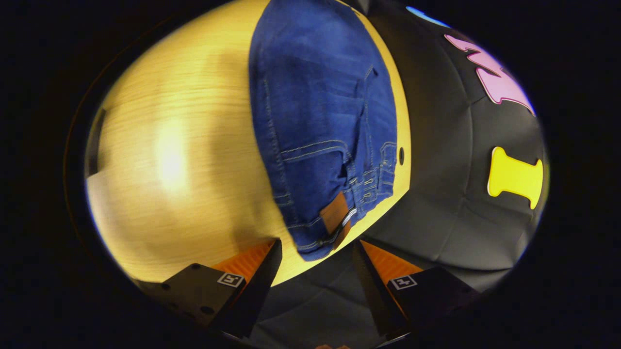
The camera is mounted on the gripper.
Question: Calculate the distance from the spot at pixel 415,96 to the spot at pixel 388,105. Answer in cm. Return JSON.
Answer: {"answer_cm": 29.5}

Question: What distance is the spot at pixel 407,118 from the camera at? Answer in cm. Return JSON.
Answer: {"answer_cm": 43.8}

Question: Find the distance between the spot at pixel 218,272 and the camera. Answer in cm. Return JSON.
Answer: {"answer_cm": 6.6}

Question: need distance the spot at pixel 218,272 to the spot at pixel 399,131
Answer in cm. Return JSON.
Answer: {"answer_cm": 47.9}

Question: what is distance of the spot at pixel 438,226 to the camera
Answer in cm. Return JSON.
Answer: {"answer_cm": 39.2}

